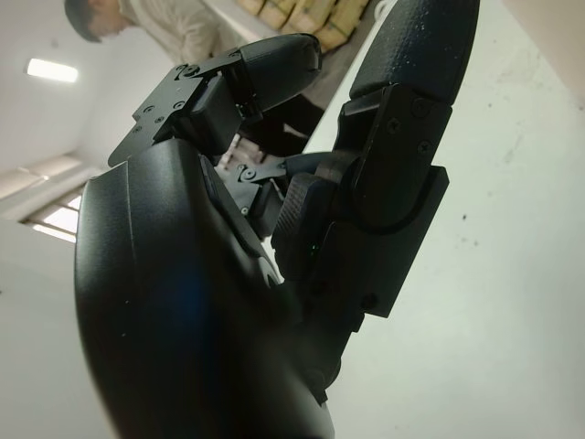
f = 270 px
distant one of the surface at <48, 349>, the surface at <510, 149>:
the surface at <48, 349>
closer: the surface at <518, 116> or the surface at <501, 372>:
the surface at <501, 372>
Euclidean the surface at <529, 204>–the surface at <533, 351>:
5.0 centimeters
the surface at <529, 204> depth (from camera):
9.7 centimeters
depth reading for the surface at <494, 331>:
9.4 centimeters
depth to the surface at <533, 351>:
8.2 centimeters
